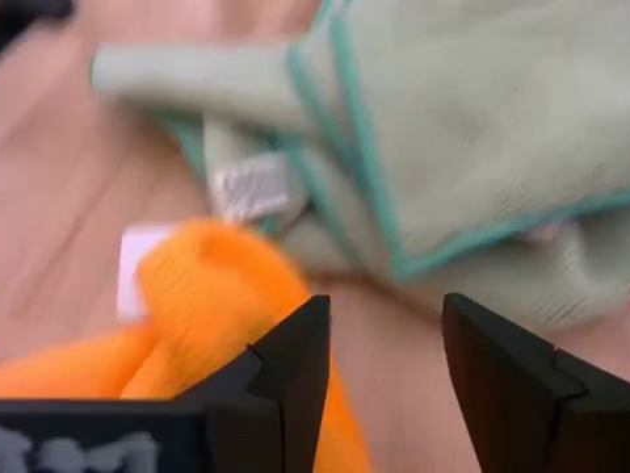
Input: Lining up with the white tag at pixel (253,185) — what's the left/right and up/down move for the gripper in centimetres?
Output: left by 4.5, then up by 1.8
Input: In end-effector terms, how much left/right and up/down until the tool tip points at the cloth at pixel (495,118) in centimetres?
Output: right by 3.9, then up by 4.4
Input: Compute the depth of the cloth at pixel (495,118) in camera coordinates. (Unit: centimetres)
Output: 13.8
